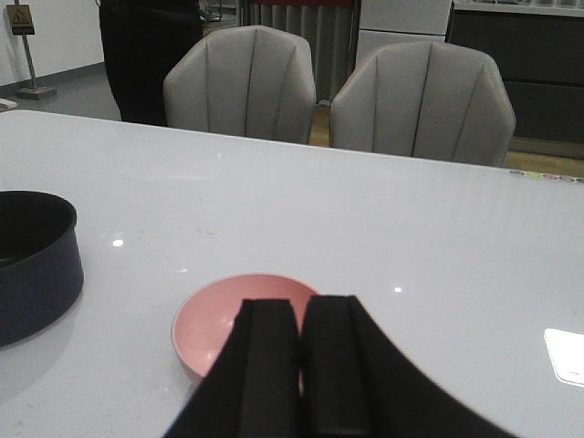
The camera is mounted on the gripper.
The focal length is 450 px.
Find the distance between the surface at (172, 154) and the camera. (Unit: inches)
Approximately 33.6 inches.
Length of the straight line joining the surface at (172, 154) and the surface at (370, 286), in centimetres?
Approximately 50.5 centimetres.
